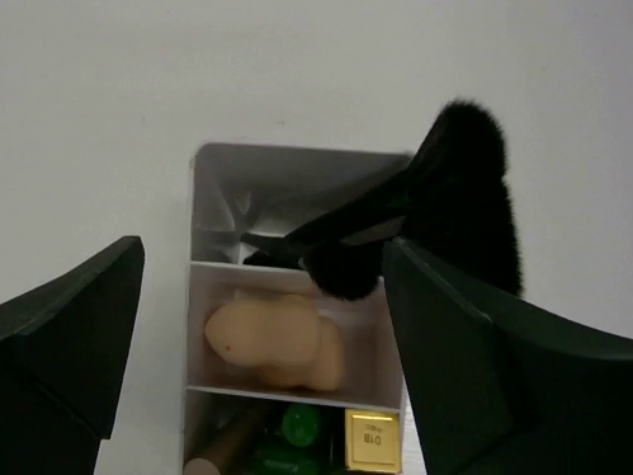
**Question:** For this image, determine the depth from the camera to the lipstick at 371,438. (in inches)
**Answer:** 7.9 inches

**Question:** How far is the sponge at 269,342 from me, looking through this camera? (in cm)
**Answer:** 23.4 centimetres

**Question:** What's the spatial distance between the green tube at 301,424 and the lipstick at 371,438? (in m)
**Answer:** 0.036 metres

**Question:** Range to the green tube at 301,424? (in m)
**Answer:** 0.222 metres

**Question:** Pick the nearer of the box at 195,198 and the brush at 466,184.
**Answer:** The brush

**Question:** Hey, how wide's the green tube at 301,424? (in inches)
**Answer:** 0.7 inches

